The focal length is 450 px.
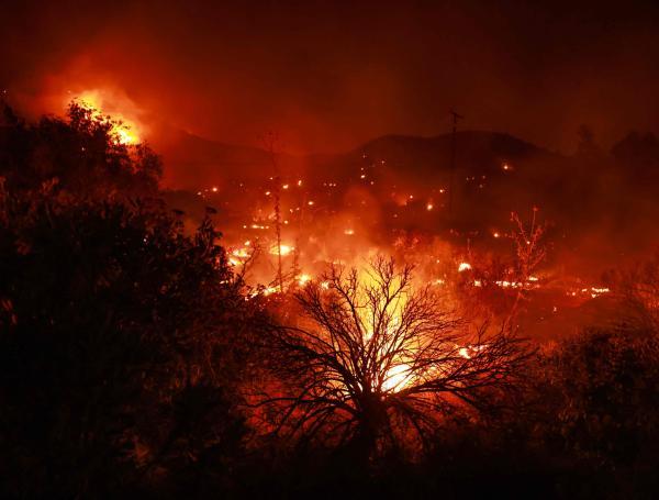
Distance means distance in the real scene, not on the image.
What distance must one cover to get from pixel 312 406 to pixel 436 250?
64.7 feet

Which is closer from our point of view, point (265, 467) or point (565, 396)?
point (265, 467)

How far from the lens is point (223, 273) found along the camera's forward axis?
354 inches

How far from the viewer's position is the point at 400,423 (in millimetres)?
10719

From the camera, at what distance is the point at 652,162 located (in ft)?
147

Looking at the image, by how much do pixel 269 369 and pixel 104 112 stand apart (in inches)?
570

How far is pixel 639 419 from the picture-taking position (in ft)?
35.5

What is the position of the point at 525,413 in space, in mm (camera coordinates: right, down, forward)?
(4920, 4107, 11305)

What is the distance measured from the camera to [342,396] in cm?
1016

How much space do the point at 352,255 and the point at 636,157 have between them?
34.2 meters

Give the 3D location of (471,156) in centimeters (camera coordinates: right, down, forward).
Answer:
(2459, -1614, 7788)

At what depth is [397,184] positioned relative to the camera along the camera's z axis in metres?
56.9

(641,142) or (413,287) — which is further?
(641,142)

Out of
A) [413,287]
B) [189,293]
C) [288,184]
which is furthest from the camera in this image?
[288,184]

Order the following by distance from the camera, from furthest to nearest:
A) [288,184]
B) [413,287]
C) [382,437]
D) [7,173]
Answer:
[288,184] > [413,287] > [7,173] > [382,437]

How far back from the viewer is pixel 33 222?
578 centimetres

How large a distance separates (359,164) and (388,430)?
2420 inches

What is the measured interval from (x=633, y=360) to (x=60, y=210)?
13107 millimetres

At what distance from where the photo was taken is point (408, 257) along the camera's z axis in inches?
1081

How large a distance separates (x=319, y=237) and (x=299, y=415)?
2837 centimetres

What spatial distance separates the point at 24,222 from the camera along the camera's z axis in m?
5.86

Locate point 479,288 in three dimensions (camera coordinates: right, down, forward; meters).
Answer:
(7.80, 2.00, 23.44)

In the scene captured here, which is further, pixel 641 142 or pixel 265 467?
pixel 641 142
